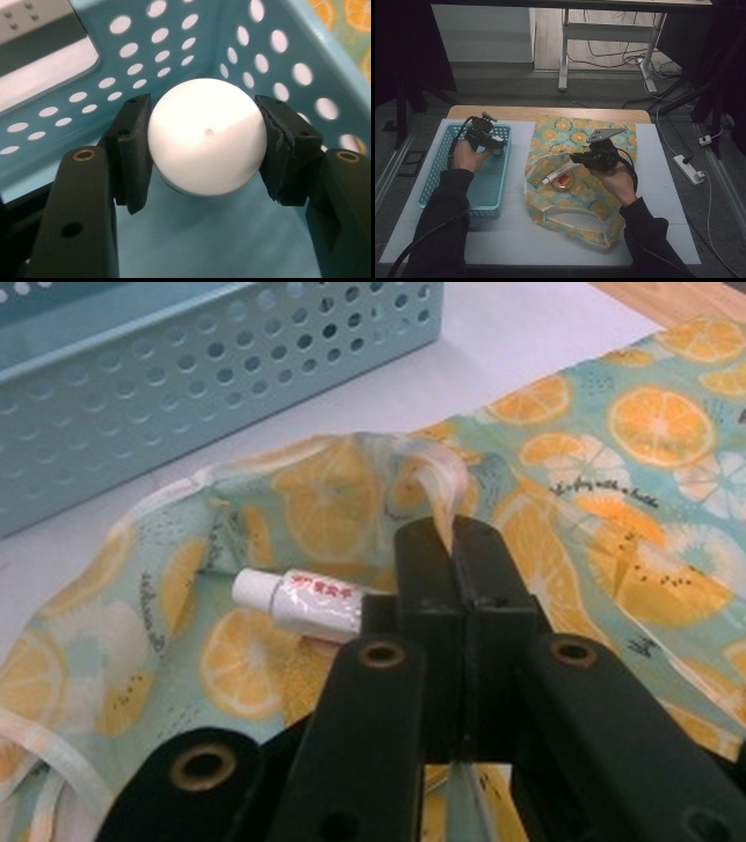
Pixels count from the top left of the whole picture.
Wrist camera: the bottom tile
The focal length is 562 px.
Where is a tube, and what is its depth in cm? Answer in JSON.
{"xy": [298, 601], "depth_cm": 18.9}
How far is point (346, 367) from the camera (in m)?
0.314
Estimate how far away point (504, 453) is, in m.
0.272
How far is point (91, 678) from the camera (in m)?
0.186
